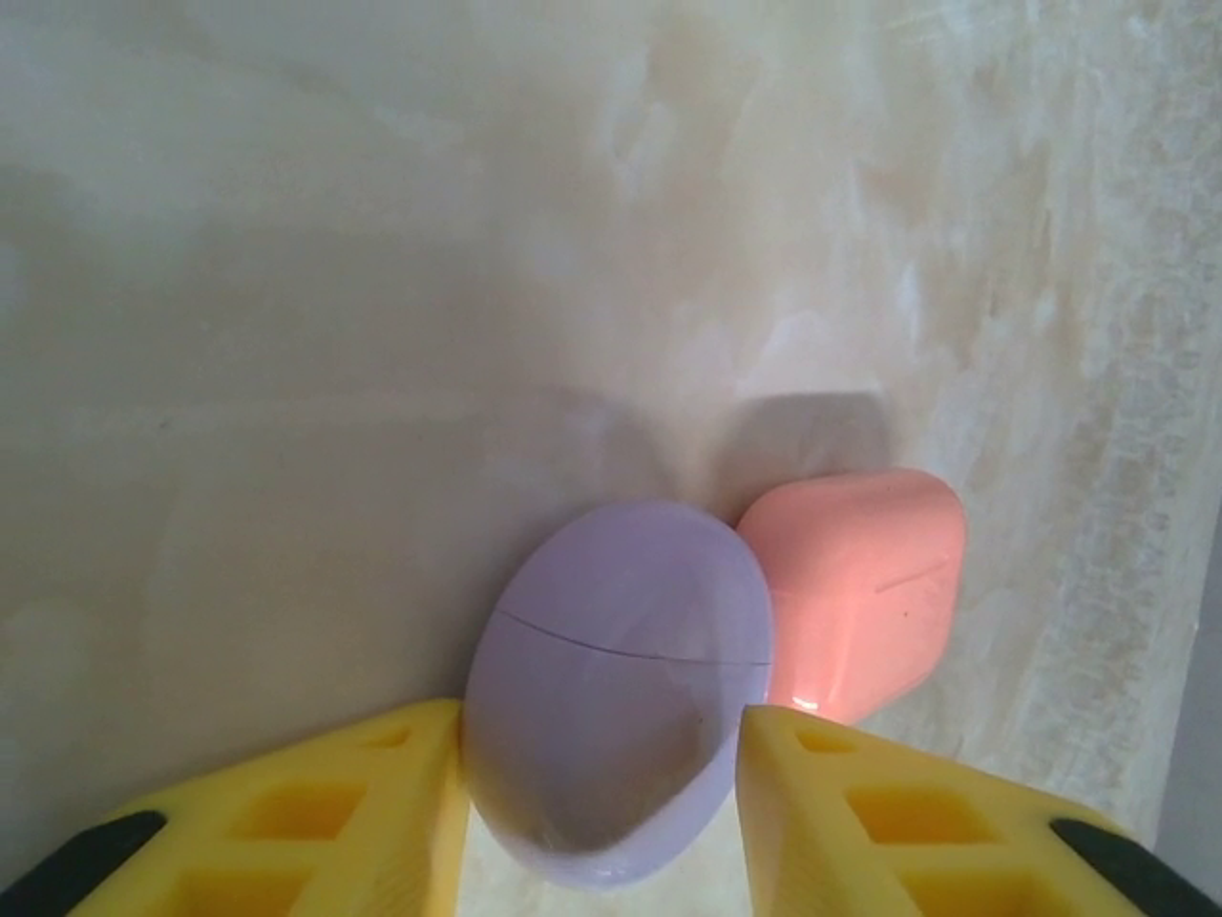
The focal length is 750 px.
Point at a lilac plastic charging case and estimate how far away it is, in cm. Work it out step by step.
Location: (621, 663)
Endpoints: (546, 873), (683, 504)
Span in the image = sqrt((683 - 546)**2 + (873 - 504)**2) = 394 px
Real span ~ 4.6 cm
Distance = focal length * real span / span in the image = 750 * 4.6 / 394 = 8.8 cm
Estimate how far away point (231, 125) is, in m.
0.067
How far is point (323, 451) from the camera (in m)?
0.078
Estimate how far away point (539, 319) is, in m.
0.093
